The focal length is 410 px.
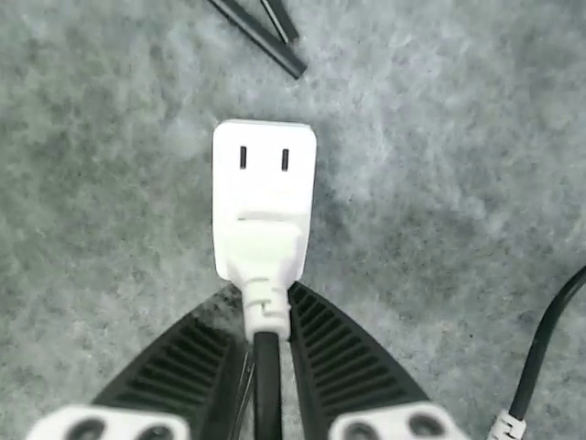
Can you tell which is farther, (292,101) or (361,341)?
(292,101)

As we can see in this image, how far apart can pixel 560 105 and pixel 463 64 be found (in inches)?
1.46

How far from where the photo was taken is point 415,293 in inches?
5.98

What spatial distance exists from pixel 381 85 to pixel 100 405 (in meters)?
0.116

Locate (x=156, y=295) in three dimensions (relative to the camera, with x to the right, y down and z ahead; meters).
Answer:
(-0.052, 0.027, 0.146)

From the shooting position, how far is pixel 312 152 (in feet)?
0.391

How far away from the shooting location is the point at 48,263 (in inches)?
5.59

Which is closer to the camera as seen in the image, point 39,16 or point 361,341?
point 361,341

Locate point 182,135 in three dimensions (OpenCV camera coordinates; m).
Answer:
(-0.039, -0.028, 0.135)

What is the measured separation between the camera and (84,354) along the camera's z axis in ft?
0.490

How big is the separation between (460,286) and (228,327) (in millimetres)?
91

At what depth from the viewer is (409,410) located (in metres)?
0.075

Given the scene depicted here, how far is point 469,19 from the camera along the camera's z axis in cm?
13.3

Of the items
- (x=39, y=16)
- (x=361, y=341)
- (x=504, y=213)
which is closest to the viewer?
(x=361, y=341)

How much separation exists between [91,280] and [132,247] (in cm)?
1.9

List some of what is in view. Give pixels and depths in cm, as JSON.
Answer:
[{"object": "white socket", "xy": [264, 196], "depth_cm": 11.9}]

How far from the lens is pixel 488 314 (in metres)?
0.155

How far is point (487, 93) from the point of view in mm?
138
